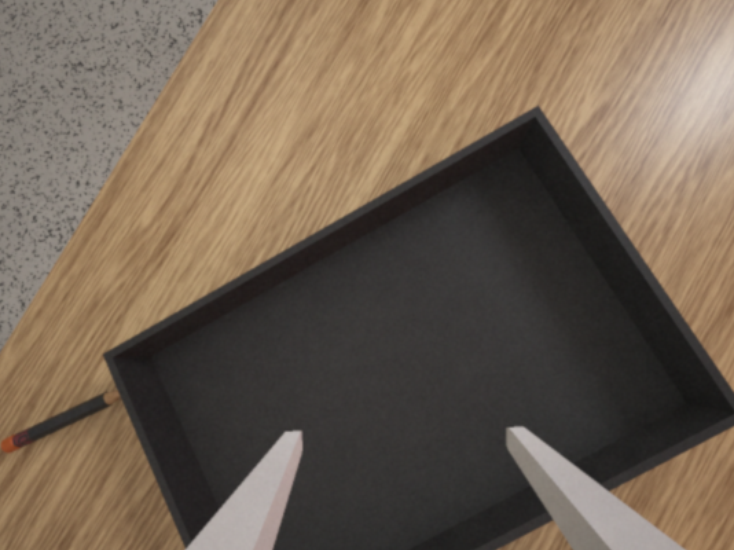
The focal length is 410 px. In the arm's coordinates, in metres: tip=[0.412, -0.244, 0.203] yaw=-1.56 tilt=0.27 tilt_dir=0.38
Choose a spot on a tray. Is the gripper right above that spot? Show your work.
Tray: pixel (422, 377)
Going straight down, the gripper lands at: (407, 394)
Offset right in the image ≈ 0.010 m
Offset up in the image ≈ 0.011 m
Image right, in the arm's axes = (cos(yaw), sin(yaw)) = (cos(-1.56), sin(-1.56)) = (0.011, -1.000)
Image up, in the arm's axes = (-sin(yaw), cos(yaw)) = (1.000, 0.011)
Move = offset right * image right + offset up * image up = 0.010 * (0.011, -1.000) + 0.011 * (1.000, 0.011) = (0.011, -0.010) m
Goal = tip + move = (0.412, -0.244) + (0.011, -0.010) = (0.423, -0.254) m
Distance to move = sqrt(0.011^2 + (-0.010)^2) = 0.015 m
Lined up (within 0.02 m)? 0.015 < 0.02, so yes
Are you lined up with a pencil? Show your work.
Pencil: pixel (59, 421)
Going straight down, the gripper lands at: (407, 394)
Offset right in the image ≈ -0.234 m
Offset up in the image ≈ -0.014 m
Image right, in the arm's axes = (cos(yaw), sin(yaw)) = (cos(-1.56), sin(-1.56)) = (0.011, -1.000)
Image up, in the arm's axes = (-sin(yaw), cos(yaw)) = (1.000, 0.011)
Move = offset right * image right + offset up * image up = -0.234 * (0.011, -1.000) + (-0.014) * (1.000, 0.011) = (-0.017, 0.234) m
Goal = tip + move = (0.412, -0.244) + (-0.017, 0.234) = (0.395, -0.010) m
Distance to move = sqrt((-0.017)^2 + 0.234^2) = 0.235 m
Lined up (within 0.02 m)? 0.235 >= 0.02, so no
